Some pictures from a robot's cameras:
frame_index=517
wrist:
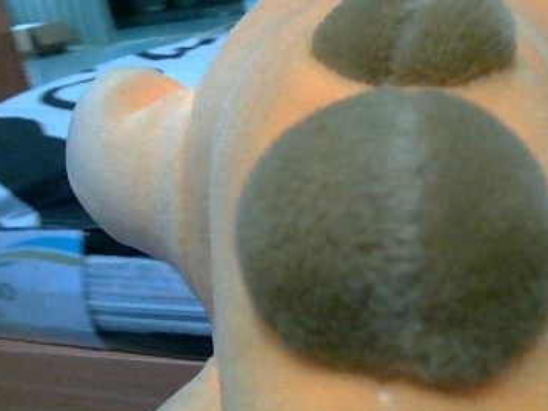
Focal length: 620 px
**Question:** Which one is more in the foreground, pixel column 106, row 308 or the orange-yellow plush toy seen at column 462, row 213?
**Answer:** the orange-yellow plush toy seen at column 462, row 213

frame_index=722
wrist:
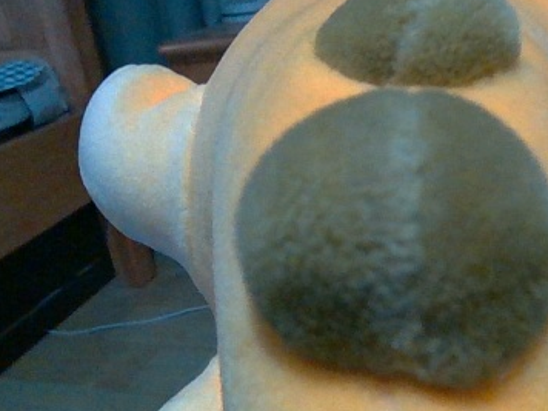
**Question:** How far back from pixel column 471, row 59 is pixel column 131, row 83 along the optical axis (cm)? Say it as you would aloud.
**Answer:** nine centimetres

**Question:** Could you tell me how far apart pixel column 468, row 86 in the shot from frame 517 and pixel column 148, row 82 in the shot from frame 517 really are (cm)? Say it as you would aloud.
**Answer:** eleven centimetres

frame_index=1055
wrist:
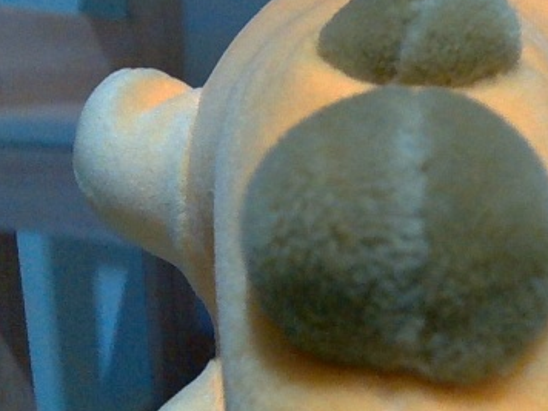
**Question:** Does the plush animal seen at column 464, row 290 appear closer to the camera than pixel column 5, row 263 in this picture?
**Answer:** yes

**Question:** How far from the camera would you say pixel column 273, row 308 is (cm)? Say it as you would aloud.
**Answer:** six centimetres

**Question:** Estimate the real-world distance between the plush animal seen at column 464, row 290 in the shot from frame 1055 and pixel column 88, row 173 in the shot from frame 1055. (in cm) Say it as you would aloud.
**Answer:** eleven centimetres

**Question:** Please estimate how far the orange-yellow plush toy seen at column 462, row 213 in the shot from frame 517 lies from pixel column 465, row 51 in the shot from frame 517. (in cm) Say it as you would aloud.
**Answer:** two centimetres

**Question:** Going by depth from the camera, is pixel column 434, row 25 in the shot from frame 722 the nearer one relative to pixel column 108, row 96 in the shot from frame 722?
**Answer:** yes

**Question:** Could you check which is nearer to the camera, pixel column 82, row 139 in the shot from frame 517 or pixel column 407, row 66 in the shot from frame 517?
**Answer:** pixel column 407, row 66 in the shot from frame 517

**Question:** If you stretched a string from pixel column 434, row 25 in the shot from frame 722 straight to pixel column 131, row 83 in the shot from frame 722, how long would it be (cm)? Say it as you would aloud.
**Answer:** ten centimetres

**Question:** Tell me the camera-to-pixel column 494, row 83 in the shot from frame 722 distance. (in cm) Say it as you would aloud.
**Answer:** six centimetres

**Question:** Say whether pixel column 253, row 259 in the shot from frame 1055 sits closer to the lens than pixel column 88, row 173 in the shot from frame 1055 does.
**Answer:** yes

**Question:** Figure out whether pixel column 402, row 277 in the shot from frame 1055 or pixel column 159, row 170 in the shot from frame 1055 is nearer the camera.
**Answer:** pixel column 402, row 277 in the shot from frame 1055

